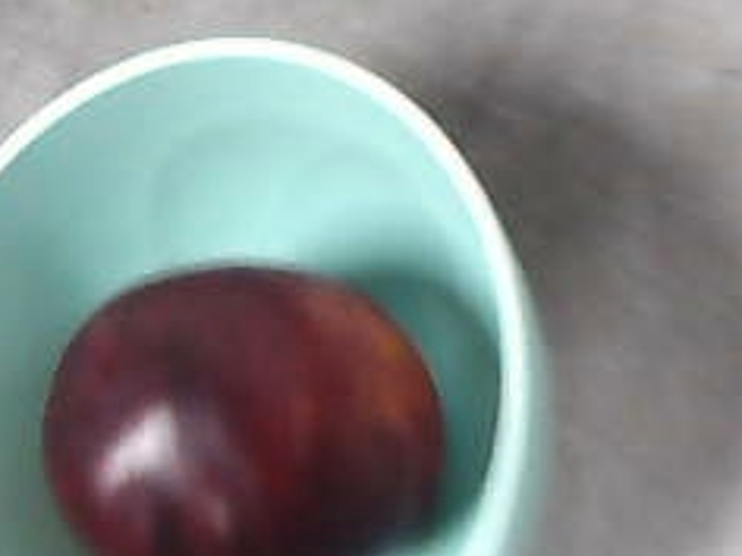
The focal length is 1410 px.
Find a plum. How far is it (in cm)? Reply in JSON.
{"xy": [240, 422], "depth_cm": 21.0}
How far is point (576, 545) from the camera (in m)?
0.25
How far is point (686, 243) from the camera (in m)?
0.25
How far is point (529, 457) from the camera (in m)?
0.21
